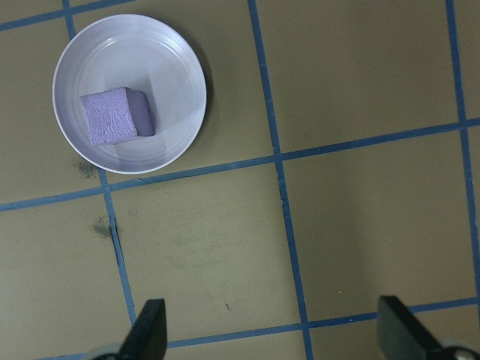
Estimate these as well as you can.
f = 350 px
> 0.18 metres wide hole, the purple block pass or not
yes
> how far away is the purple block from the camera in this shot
around 0.400 metres
